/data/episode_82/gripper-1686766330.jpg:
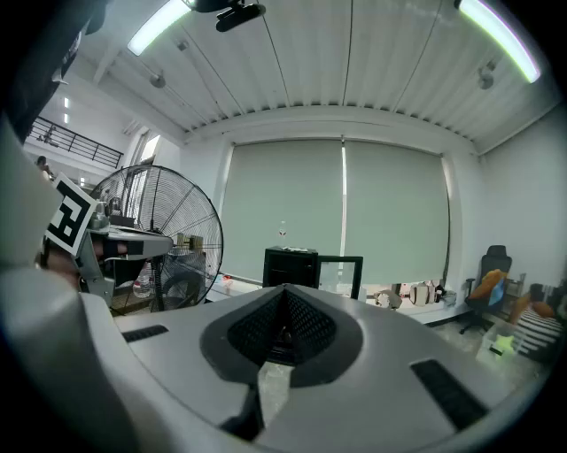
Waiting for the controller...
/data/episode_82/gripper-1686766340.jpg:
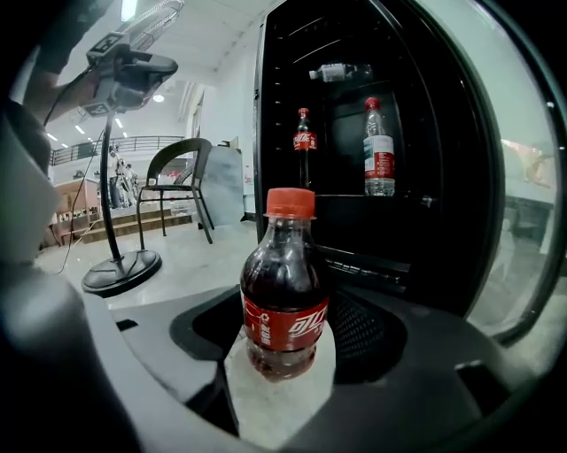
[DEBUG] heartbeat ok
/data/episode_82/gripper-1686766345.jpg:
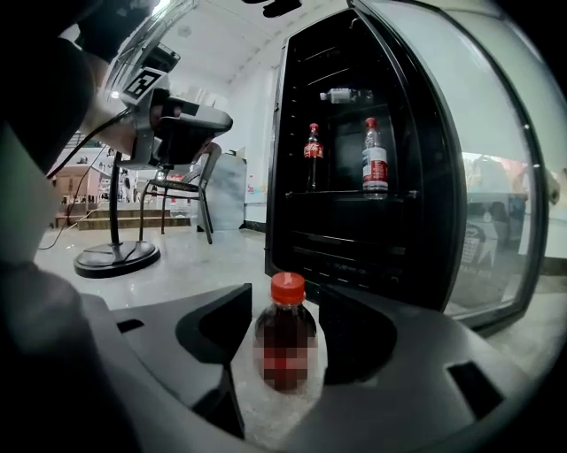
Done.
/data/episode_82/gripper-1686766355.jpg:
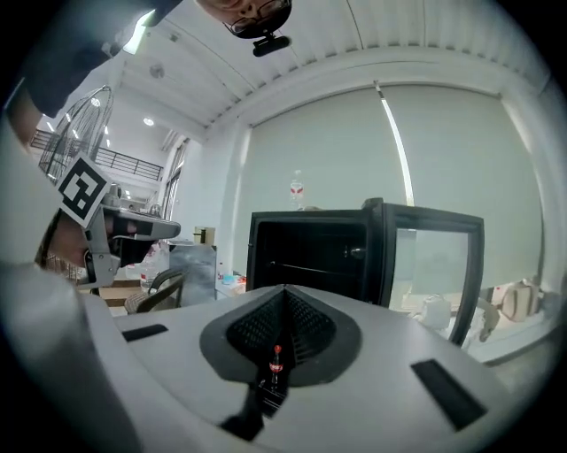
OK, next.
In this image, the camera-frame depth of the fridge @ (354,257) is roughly 1.1 feet.
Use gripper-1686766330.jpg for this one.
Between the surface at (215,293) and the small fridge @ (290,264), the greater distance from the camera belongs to the surface at (215,293).
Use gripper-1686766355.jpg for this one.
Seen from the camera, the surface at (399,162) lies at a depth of 2.6 feet.
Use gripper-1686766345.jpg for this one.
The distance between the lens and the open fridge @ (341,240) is 0.9 feet.
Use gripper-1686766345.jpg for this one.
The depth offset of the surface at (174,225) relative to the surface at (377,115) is 3.3 feet.
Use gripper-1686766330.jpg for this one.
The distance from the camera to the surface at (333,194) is 5.4 feet.
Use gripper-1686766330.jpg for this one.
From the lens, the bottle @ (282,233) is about 3.7 feet away.
